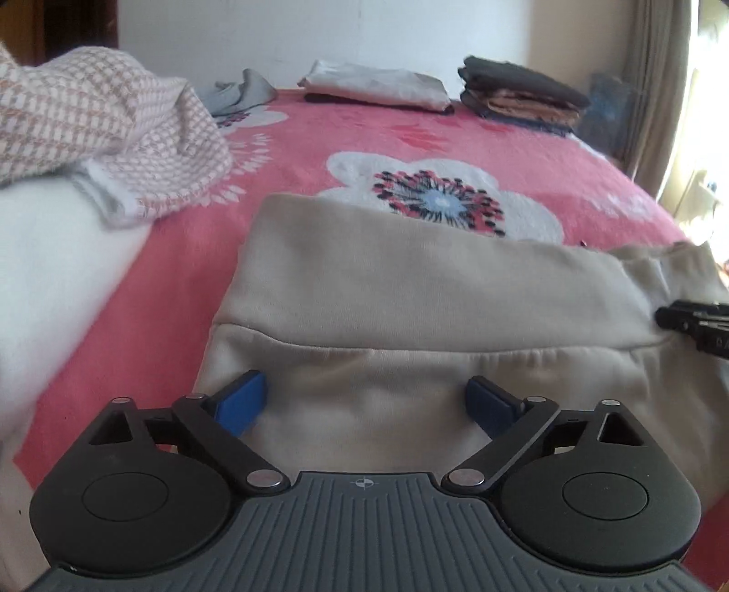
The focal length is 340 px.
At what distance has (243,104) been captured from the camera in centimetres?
51.2

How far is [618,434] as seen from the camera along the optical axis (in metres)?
0.073

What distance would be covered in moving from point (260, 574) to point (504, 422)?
3.62 inches

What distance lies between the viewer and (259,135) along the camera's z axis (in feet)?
1.332

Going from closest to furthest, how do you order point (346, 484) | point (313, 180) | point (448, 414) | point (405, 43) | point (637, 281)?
point (346, 484) → point (448, 414) → point (637, 281) → point (313, 180) → point (405, 43)

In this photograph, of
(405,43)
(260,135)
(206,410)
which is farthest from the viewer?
(405,43)

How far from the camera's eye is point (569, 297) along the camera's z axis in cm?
17.8

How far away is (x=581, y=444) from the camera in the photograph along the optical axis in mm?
66

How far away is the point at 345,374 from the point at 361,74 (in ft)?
2.106

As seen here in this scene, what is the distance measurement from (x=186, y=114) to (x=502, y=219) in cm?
35.0

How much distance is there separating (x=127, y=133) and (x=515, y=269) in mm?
300

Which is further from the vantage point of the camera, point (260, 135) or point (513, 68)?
point (513, 68)

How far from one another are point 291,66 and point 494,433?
5.304 ft

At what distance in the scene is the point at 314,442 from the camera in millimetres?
127

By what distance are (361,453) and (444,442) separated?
0.034 meters

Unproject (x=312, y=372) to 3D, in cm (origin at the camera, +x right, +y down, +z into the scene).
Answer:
(-2.1, 2.9, 13.8)

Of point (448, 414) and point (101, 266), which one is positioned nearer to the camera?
point (448, 414)

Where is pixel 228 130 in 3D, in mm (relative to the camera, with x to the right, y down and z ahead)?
(-203, -254, 436)

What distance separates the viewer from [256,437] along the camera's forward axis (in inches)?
4.94

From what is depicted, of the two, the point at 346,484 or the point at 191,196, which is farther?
the point at 191,196

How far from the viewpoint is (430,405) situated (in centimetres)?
13.7

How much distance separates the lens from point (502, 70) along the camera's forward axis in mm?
583

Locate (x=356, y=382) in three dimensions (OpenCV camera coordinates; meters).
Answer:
(-0.003, 0.033, 0.136)
